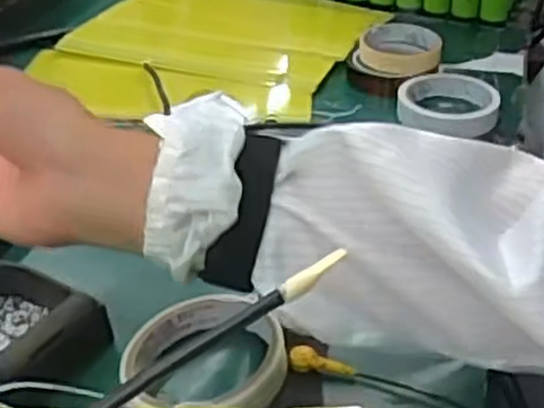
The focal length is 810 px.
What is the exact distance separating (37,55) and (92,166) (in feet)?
1.61

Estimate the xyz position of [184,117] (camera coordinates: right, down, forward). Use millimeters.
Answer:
(-73, -74, 696)

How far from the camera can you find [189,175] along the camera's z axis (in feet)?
1.19

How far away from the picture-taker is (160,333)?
0.50 metres

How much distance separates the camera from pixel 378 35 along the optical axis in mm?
813

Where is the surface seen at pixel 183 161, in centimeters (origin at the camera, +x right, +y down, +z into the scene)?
(-3.9, -1.9, 37.0)

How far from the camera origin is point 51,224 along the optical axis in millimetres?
389

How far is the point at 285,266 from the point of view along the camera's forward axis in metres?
0.36

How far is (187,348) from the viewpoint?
0.25m

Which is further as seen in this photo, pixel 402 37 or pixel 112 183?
pixel 402 37

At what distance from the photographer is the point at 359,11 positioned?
914 mm

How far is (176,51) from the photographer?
0.82 m

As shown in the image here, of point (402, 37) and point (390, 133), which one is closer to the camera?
point (390, 133)

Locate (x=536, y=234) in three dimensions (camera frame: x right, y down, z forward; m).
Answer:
(0.104, 0.013, 0.311)

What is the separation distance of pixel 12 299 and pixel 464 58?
20.35 inches

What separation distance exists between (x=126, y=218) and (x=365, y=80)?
0.45 meters

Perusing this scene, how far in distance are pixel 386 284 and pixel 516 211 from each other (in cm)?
6.5

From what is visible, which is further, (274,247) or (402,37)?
(402,37)

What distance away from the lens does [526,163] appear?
362mm

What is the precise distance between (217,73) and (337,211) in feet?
1.51
